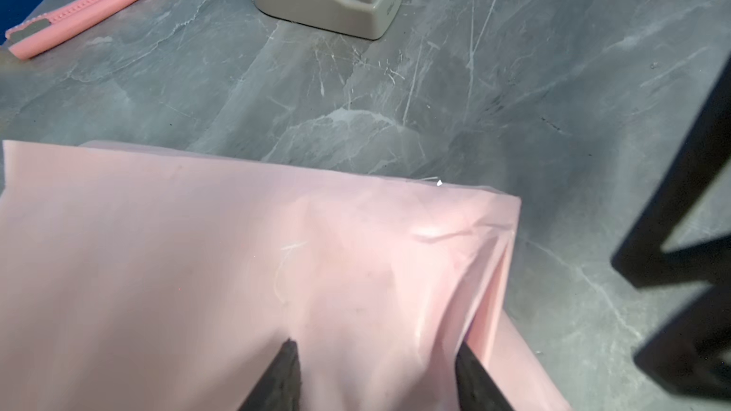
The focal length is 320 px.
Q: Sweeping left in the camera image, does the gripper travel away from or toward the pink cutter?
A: toward
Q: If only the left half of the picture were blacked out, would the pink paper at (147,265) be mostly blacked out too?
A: yes
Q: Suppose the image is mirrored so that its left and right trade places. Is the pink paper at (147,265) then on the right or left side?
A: right
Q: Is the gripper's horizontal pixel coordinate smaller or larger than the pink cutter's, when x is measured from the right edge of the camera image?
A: smaller
